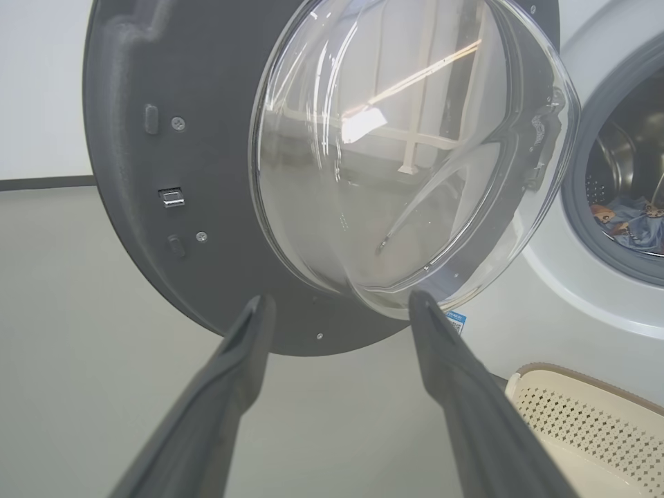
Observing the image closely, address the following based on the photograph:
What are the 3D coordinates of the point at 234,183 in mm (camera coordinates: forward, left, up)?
(220, 63, 42)

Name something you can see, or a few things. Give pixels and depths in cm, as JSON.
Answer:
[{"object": "clothes", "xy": [639, 228], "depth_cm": 49.0}, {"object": "open door", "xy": [185, 194], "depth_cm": 21.3}]

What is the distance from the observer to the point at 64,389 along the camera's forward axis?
0.62 m

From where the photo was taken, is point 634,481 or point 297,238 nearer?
point 297,238

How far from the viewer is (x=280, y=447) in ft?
1.78

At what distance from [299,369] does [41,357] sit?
0.50 meters

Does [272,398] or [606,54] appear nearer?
[606,54]

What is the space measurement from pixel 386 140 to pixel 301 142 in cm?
6.1

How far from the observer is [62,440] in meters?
0.54

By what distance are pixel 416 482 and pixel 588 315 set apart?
0.36 metres

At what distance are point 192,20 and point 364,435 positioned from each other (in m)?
0.59

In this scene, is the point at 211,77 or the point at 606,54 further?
the point at 606,54

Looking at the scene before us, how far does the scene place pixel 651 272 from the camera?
433 mm

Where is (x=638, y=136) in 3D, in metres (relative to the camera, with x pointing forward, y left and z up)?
(0.619, -0.607, 0.223)

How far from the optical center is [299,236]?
24.4 centimetres

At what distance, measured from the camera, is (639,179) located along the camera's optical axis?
644 millimetres

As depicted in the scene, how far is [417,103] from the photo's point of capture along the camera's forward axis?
231 millimetres

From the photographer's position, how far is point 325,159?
0.737ft
